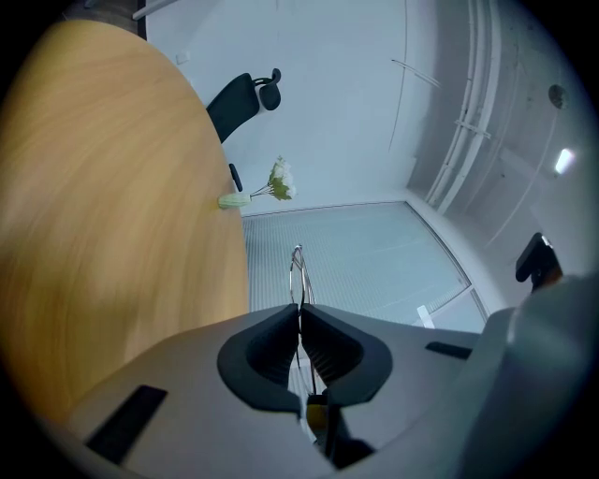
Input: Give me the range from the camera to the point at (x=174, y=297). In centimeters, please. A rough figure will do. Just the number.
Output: 22
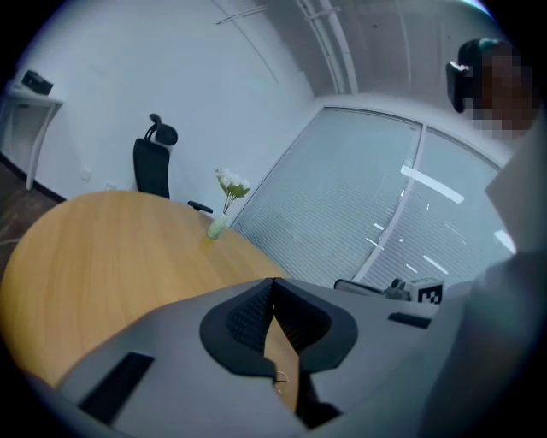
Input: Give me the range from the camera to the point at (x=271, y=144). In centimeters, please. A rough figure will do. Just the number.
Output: 139
